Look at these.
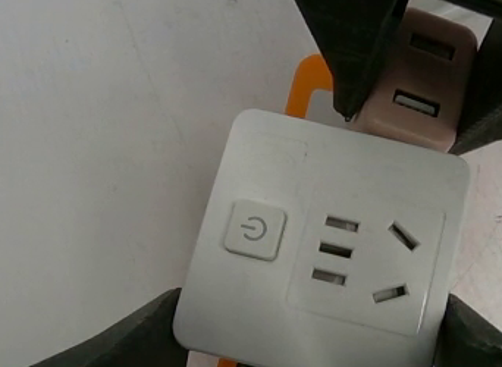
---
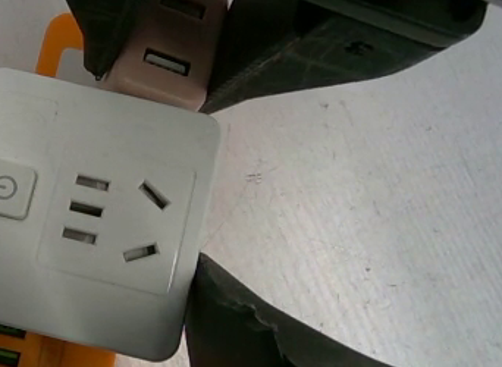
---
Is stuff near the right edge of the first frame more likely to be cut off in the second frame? No.
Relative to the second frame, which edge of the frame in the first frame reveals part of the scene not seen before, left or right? Left.
